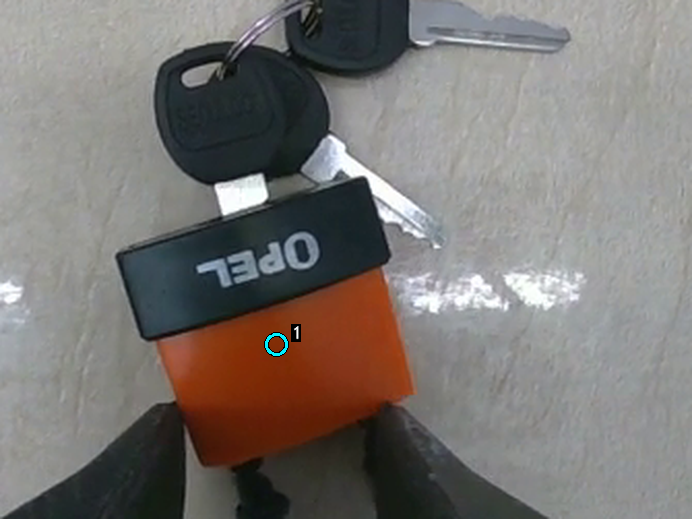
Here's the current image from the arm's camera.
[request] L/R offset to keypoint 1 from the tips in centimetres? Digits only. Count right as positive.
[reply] -0.1
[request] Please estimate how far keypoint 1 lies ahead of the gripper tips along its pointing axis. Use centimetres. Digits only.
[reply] 0.7
